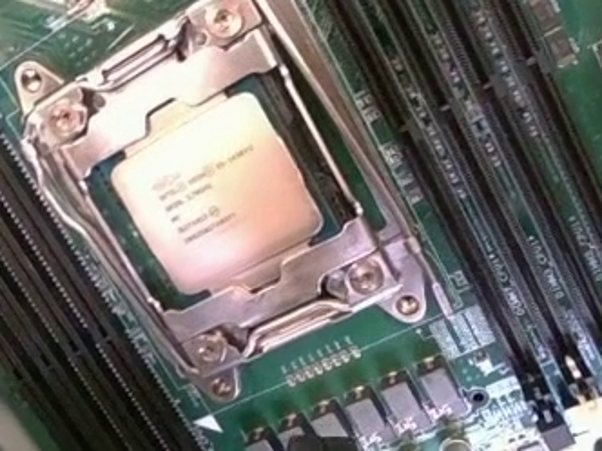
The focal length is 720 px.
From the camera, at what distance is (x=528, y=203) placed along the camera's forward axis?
17.0 centimetres

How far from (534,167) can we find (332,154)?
46 mm

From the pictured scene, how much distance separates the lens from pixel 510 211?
0.17 meters

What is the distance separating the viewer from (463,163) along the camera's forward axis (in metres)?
0.17

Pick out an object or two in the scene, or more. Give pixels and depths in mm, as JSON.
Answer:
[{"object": "green motherboard", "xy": [559, 20], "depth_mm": 161}, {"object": "cpu", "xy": [218, 198], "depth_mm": 173}]

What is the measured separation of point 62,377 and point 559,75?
151mm

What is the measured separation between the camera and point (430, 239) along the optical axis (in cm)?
17.6

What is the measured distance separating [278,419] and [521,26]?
0.12m

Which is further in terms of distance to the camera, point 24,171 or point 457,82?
point 24,171

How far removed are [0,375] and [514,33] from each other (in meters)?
0.17

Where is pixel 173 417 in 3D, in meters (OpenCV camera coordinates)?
(-0.036, 0.055, 0.199)

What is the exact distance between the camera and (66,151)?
0.17 metres

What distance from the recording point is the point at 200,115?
0.551ft

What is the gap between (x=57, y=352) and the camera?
19.7cm

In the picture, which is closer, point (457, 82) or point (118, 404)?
point (457, 82)

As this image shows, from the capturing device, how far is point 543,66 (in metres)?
0.16

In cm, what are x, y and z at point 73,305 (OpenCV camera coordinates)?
(-6.2, 2.2, 19.1)
